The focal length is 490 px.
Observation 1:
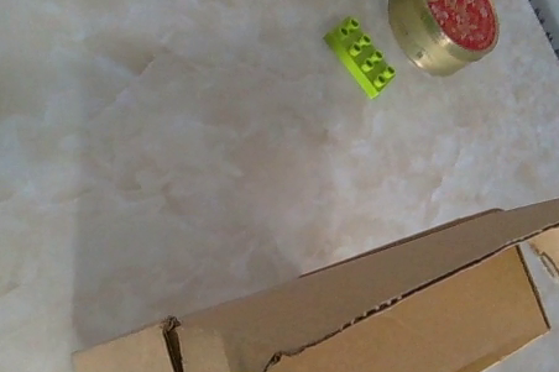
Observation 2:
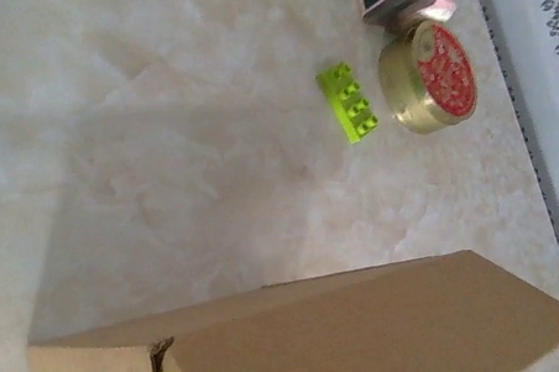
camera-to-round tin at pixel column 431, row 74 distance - 42.9 centimetres
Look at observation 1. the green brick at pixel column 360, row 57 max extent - 6.2 centimetres
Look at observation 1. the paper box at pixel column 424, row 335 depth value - 15.8 centimetres
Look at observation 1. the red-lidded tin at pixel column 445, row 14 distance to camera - 41.0 centimetres
